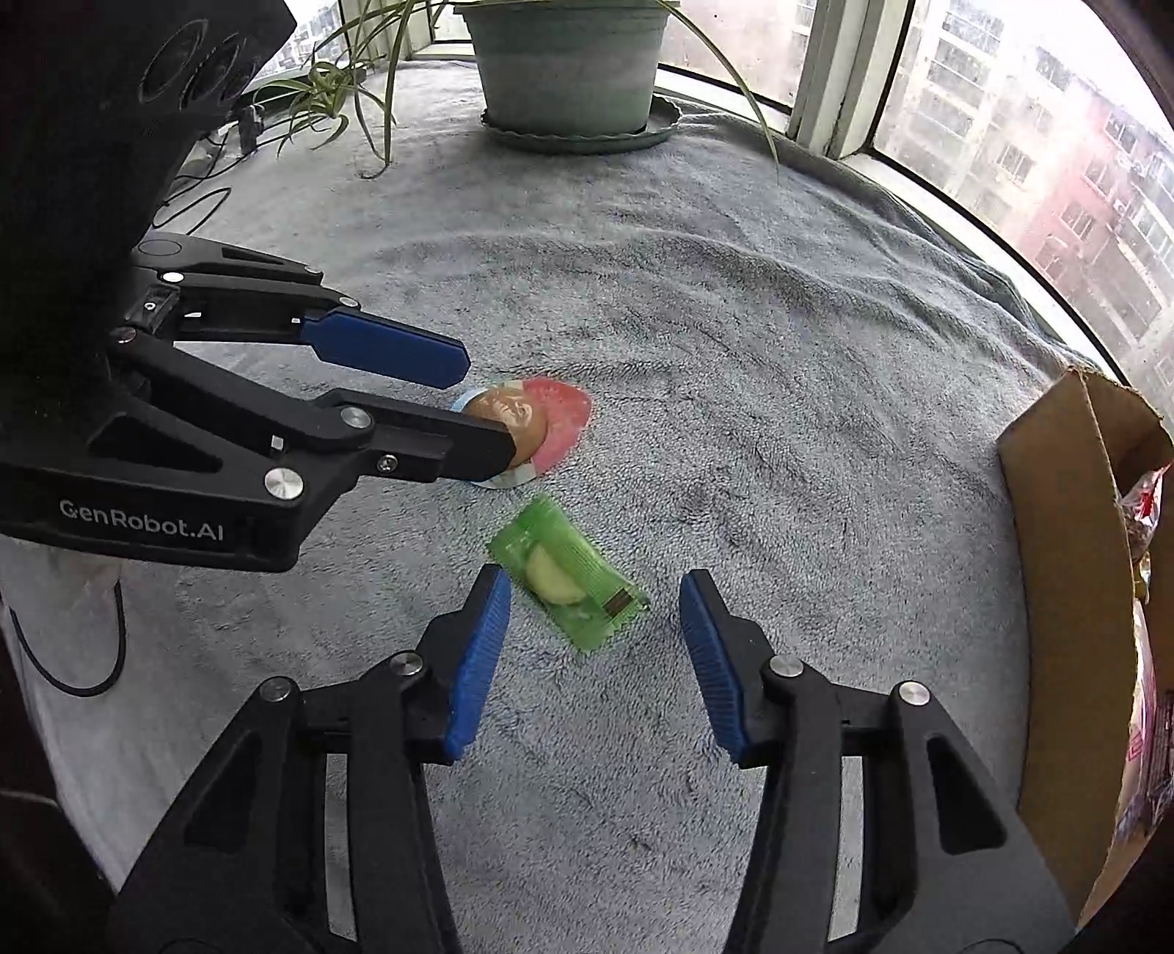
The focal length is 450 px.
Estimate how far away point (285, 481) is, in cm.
6.2
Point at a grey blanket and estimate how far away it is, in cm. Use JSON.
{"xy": [805, 379], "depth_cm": 16.4}
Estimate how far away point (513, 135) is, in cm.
23.9
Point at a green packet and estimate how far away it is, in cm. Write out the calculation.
Location: (540, 548)
Edge pixels: (513, 519), (618, 630)
Apparent size = sqrt((618 - 513)^2 + (630 - 519)^2) = 153 px
True size ≈ 4.5 cm
Distance from the camera = focal length * true size / apparent size = 450 * 4.5 / 153 = 13.2 cm
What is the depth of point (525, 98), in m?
0.218
